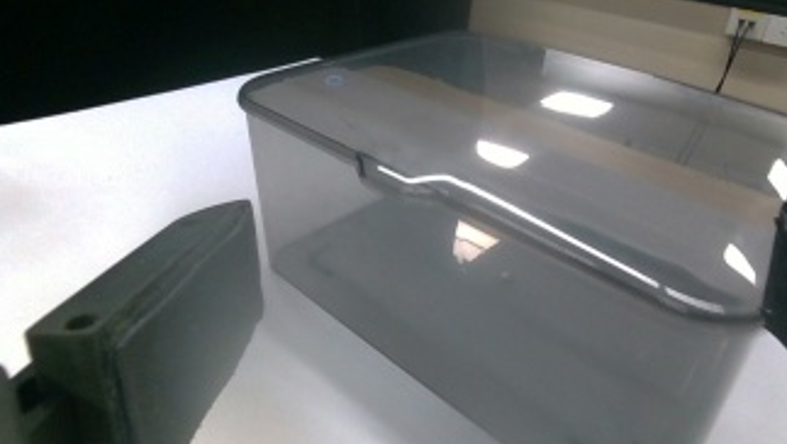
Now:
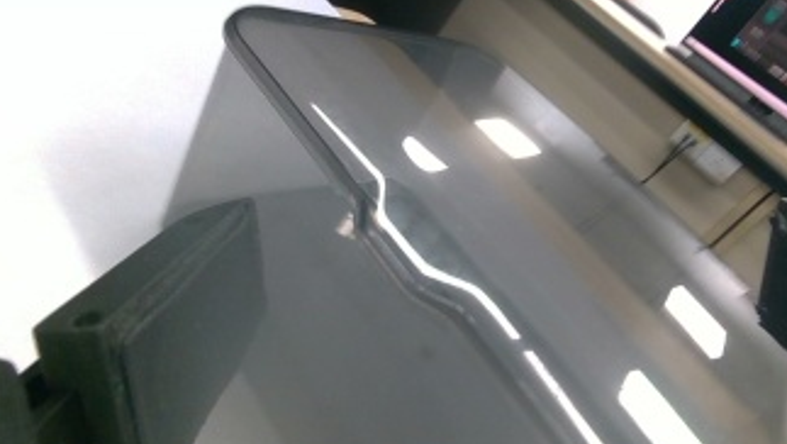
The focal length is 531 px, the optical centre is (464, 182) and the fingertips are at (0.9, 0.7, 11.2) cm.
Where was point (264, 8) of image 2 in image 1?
[260, 77]
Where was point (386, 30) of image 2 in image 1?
[373, 51]
